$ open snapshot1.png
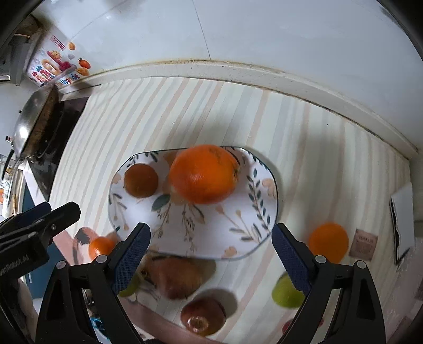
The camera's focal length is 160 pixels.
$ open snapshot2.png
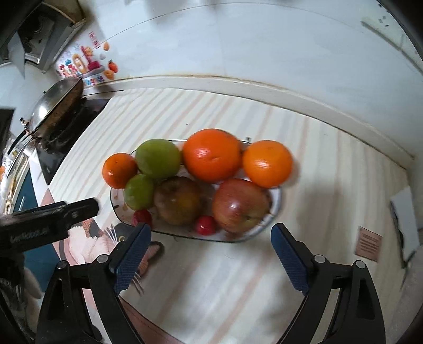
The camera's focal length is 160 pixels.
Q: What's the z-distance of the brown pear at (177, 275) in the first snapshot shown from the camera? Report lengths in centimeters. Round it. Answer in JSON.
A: {"answer_cm": 18}
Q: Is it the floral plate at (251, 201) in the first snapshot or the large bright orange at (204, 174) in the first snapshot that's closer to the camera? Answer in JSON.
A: {"answer": "large bright orange"}
